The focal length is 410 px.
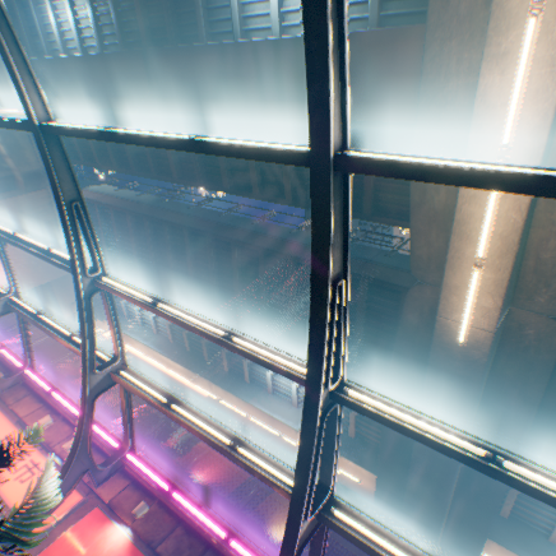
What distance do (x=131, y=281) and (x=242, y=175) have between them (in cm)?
1102

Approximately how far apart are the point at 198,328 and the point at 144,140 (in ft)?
11.6

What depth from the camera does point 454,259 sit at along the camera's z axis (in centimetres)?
1014

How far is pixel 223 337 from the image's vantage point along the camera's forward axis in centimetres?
804

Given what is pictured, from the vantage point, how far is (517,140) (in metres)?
8.42

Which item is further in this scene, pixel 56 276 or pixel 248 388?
pixel 56 276

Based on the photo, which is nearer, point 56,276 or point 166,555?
point 166,555

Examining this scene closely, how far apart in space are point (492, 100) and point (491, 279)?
391 centimetres

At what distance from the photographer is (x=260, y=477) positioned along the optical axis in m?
8.34

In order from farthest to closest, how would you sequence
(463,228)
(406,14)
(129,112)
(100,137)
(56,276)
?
(56,276) > (129,112) > (406,14) > (463,228) > (100,137)

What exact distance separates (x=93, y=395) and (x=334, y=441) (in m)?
7.52

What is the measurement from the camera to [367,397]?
6.32m

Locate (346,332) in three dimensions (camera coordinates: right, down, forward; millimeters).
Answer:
(1051, 862, 6176)

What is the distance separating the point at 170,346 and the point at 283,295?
11588mm

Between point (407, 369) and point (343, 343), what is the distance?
26.6 feet

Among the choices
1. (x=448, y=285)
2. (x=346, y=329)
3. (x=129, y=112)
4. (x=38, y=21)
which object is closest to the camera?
(x=346, y=329)

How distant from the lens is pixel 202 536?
1105 centimetres

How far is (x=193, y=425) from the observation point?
9706 mm

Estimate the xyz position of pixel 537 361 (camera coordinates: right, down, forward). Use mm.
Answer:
(7183, 2358, 10966)

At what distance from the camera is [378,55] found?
1101 centimetres

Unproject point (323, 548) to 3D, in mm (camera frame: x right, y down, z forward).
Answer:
(980, 5866, 8254)

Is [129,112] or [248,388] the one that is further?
[248,388]

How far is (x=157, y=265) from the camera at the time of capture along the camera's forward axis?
25.3 m
